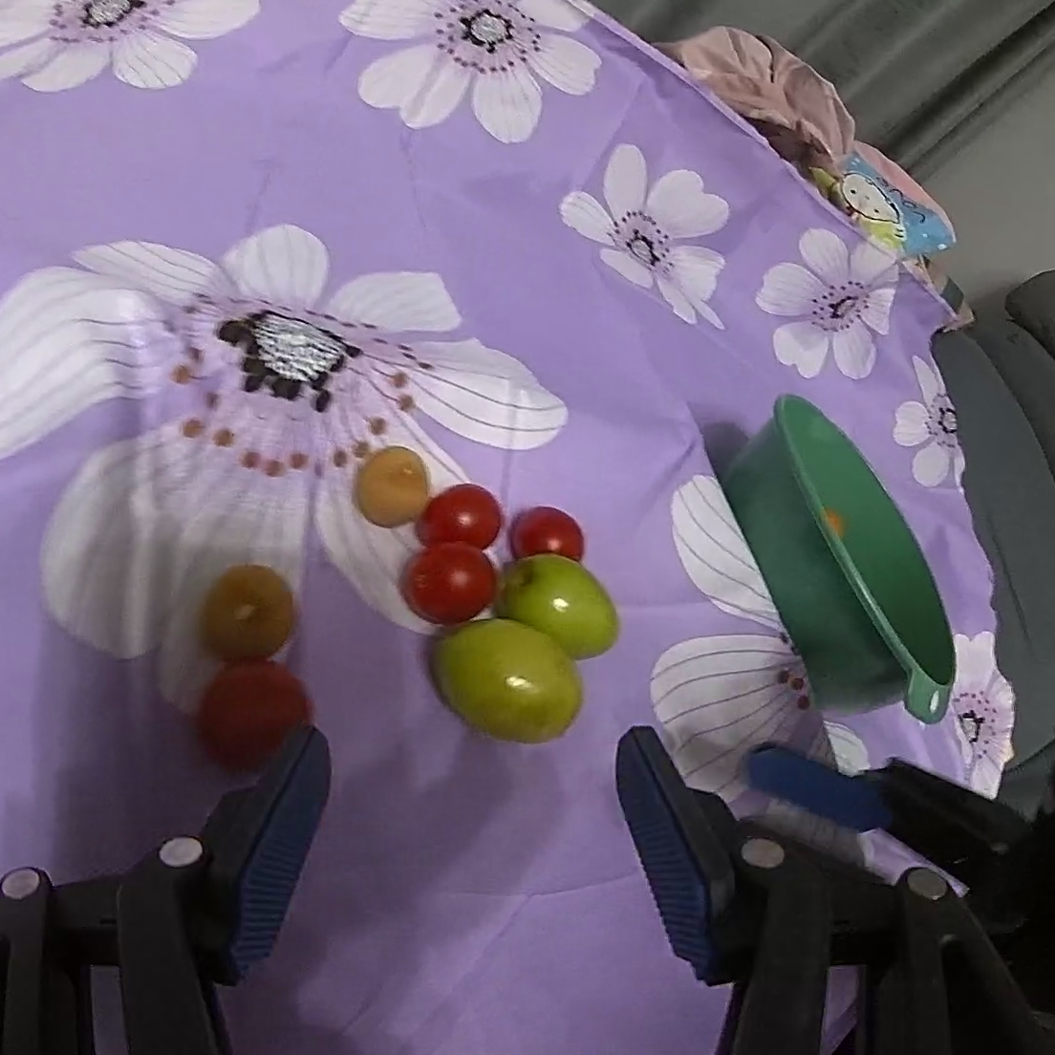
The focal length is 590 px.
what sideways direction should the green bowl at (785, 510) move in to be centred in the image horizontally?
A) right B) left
B
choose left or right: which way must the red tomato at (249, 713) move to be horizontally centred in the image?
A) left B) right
B
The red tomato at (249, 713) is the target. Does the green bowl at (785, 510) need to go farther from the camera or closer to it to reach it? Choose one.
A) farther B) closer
B
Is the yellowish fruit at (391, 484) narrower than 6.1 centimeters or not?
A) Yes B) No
A
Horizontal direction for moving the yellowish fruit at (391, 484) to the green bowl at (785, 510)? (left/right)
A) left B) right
B
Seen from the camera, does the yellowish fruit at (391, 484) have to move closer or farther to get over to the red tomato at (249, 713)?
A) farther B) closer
B
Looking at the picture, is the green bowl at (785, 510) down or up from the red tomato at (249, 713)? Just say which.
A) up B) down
A
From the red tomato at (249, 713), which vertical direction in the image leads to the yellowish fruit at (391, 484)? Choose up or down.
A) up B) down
A
